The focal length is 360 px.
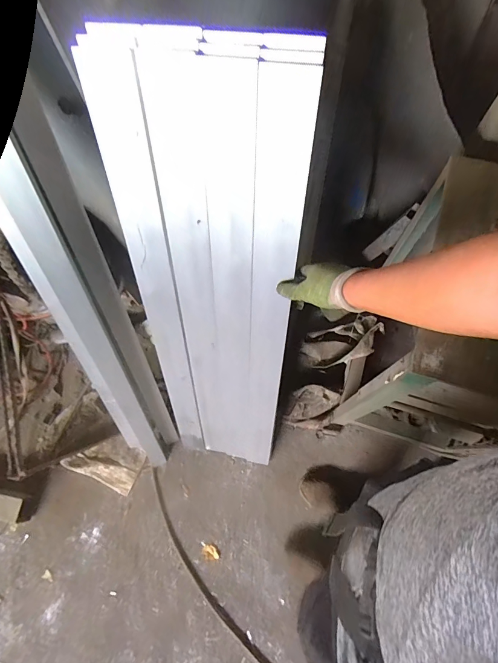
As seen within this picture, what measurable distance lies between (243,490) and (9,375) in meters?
0.955

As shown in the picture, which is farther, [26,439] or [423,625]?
[26,439]

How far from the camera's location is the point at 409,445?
1.255 metres

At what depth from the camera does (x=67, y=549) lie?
1183mm

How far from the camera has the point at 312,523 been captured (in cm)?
117.4

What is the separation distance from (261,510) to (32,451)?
0.837 m

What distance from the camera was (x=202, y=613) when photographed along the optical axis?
43.97 inches

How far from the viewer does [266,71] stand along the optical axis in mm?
450

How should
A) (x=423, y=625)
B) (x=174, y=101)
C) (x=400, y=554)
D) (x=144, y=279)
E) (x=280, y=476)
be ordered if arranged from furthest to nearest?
(x=280, y=476) > (x=144, y=279) > (x=174, y=101) > (x=400, y=554) > (x=423, y=625)

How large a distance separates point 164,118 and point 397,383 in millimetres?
610

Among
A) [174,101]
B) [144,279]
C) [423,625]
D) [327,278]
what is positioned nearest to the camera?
[423,625]

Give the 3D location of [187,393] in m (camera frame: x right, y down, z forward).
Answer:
(-0.180, 0.180, 1.042)

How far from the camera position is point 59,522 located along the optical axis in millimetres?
1203

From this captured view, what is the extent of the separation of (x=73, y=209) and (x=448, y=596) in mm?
737

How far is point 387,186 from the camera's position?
1370mm

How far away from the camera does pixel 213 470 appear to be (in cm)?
126.8

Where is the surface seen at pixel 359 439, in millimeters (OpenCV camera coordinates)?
(397, 386, 1286)

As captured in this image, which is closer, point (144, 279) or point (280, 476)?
point (144, 279)

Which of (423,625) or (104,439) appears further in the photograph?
(104,439)

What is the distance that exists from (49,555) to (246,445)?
739mm

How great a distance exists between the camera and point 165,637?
3.619ft

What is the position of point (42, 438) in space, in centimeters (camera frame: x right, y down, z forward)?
(-74.1, 38.4, 128.7)

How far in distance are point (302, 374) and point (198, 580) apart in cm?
74.8
